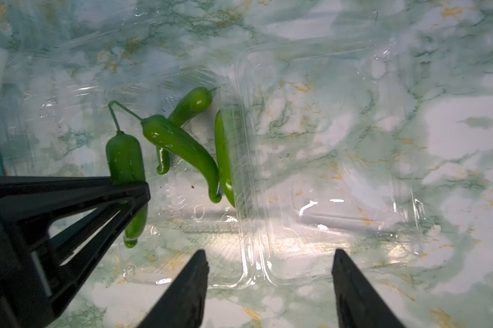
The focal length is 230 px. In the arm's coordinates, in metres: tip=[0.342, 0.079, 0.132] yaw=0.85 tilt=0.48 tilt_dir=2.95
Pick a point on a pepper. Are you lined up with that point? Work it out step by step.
Pepper: pixel (221, 145)
Where the gripper would land: (296, 184)
Gap right in the picture ≈ -0.066 m
Gap up in the picture ≈ 0.033 m
Picture right, in the arm's axes = (cos(yaw), sin(yaw)) = (cos(0.85), sin(0.85)) = (0.660, 0.751)
Picture up, in the arm's axes = (-sin(yaw), cos(yaw)) = (-0.751, 0.660)
Move = gap right × picture right + gap up × picture up = -0.066 × (0.660, 0.751) + 0.033 × (-0.751, 0.660) = (-0.068, -0.028) m
Goal = tip + move = (0.342, 0.079) + (-0.068, -0.028) = (0.274, 0.051) m
Length of the move = √((-0.068)² + (-0.028)²) = 0.074 m
Lined up (within 0.02 m)? 0.074 ≥ 0.02, so no
